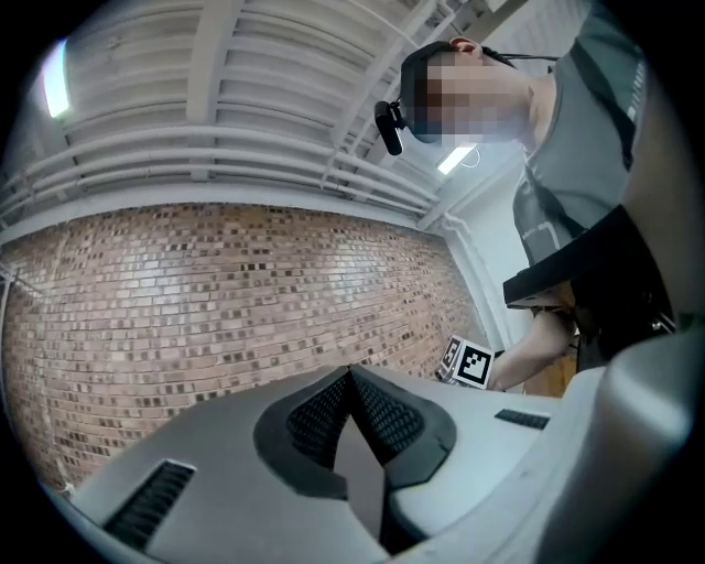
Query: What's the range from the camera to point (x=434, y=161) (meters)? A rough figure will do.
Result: 1.9 m
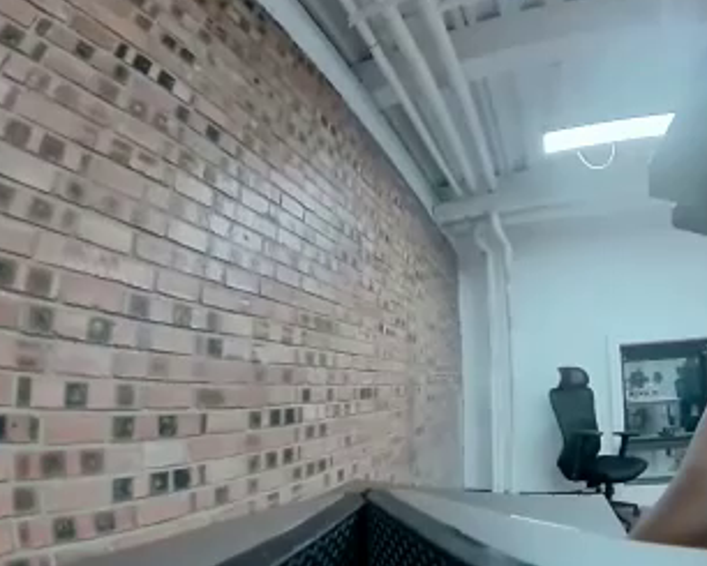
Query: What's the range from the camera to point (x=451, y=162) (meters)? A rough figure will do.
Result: 2.4 m
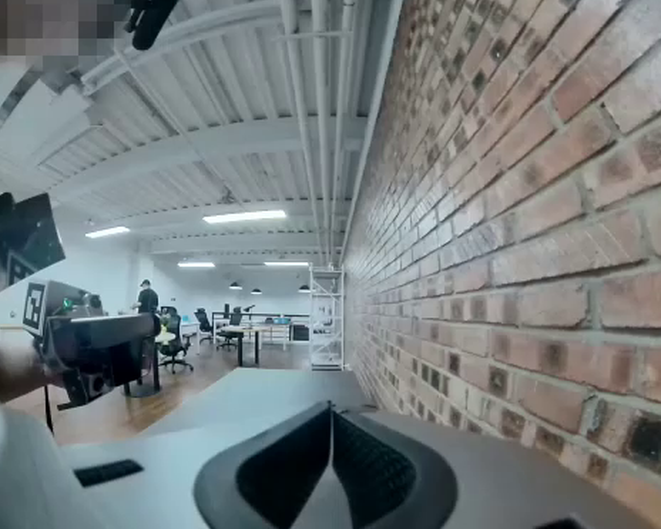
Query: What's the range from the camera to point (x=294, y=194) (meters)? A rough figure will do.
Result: 3.4 m
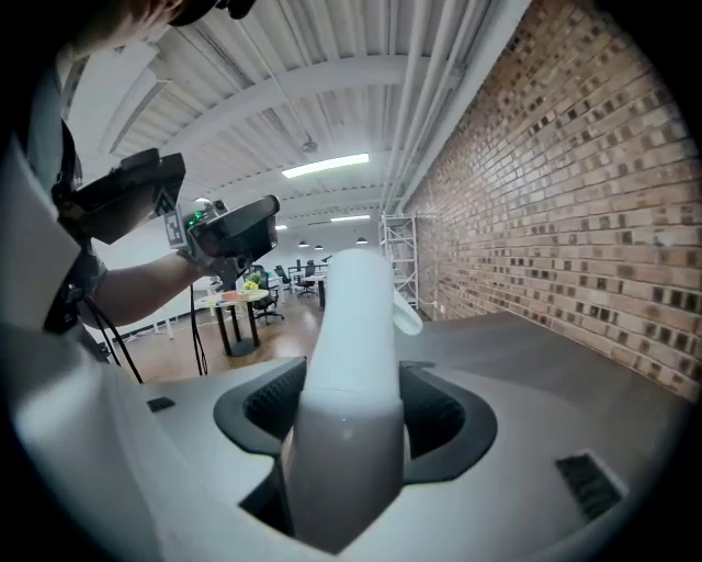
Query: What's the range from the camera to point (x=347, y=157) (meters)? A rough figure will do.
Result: 1.8 m
